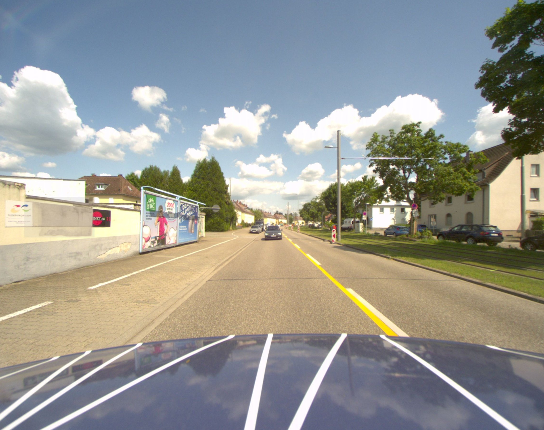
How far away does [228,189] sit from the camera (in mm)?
41616

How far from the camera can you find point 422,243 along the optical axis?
18.5m

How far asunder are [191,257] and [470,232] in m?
20.2

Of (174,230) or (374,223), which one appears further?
(374,223)

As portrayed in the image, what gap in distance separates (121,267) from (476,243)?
22393mm

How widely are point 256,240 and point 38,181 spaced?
1749 cm

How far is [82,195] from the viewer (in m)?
18.0

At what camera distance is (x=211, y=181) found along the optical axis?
128 ft

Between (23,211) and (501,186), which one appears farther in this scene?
(501,186)

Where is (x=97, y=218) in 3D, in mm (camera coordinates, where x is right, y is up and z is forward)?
(-5930, -123, 7391)

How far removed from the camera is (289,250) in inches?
537

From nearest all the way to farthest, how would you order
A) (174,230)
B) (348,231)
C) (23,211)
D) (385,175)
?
(23,211)
(174,230)
(385,175)
(348,231)

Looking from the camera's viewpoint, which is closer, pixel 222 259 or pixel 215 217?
pixel 222 259

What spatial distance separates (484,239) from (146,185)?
60.4m

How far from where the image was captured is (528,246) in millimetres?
13097

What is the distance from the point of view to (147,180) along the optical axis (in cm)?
5332

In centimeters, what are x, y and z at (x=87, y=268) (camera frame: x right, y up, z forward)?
(-598, -173, 695)

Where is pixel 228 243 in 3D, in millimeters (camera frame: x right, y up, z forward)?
(-3652, -2463, 18385)

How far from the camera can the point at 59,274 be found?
603cm

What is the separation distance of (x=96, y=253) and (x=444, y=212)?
42.0m

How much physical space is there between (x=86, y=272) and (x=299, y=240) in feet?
54.1

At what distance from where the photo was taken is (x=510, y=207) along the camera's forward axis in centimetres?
2673

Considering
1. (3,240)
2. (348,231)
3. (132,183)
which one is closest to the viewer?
(3,240)
